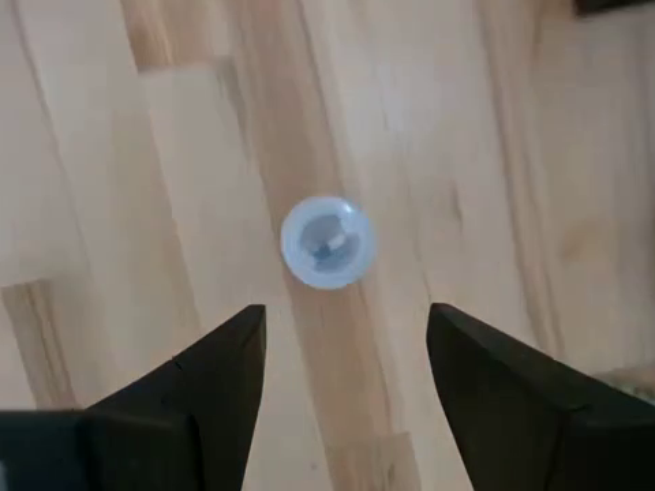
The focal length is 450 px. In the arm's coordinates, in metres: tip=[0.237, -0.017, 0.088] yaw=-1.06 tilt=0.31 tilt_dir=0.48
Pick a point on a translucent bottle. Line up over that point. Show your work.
Translucent bottle: pixel (328, 244)
Where the gripper would land: (327, 275)
Error right in the picture ≈ 0.000 m
Error up in the picture ≈ 0.015 m
Picture right, in the arm's axes = (cos(yaw), sin(yaw)) = (cos(-1.06), sin(-1.06)) = (0.489, -0.872)
Picture up, in the arm's axes = (-sin(yaw), cos(yaw)) = (0.872, 0.489)
Move = error right · picture right + error up · picture up = 0.000 · (0.489, -0.872) + 0.015 · (0.872, 0.489) = (0.013, 0.007) m
New position = tip + move = (0.237, -0.017) + (0.013, 0.007) = (0.250, -0.010) m
Length of the move = √(0.013² + 0.007²) = 0.015 m
Lined up already (within 0.02 m)? 0.015 < 0.02, so yes
